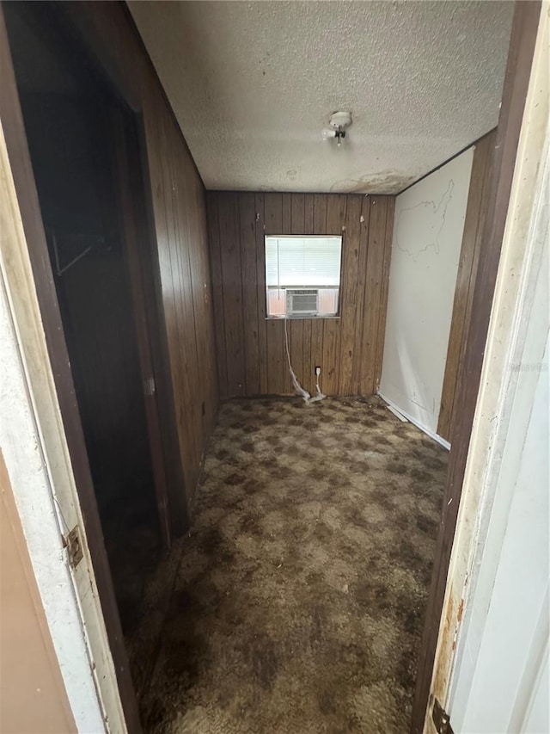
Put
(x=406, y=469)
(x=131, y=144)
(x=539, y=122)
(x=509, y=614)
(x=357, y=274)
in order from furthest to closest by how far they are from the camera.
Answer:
(x=357, y=274) > (x=406, y=469) > (x=131, y=144) > (x=509, y=614) > (x=539, y=122)

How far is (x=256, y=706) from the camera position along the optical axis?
995 mm

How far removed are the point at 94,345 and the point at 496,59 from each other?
8.14ft

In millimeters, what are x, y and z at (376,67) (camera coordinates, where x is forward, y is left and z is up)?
(1386, -484, 1422)

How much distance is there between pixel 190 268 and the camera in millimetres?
2174

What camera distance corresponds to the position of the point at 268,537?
5.51 ft

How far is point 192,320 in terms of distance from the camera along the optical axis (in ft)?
7.22

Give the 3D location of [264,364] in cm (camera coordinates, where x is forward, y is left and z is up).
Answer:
(368, 14, 3)

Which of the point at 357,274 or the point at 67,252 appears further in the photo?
the point at 357,274

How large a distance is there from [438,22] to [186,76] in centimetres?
111

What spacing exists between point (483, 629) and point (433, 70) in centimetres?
216

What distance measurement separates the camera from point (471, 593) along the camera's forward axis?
608mm

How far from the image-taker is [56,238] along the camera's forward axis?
1436mm

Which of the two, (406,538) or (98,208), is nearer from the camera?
(98,208)

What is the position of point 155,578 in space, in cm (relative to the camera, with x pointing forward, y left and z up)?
(145, 59, -105)

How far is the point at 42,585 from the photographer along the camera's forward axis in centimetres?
53

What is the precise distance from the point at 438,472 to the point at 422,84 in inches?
96.1

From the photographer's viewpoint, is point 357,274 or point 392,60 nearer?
point 392,60

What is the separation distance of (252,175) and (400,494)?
2989mm

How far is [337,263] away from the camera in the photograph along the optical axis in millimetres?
3473

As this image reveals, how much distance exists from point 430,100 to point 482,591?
7.37 feet

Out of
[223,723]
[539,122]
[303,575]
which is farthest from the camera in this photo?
[303,575]

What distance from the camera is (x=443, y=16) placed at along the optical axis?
114 centimetres
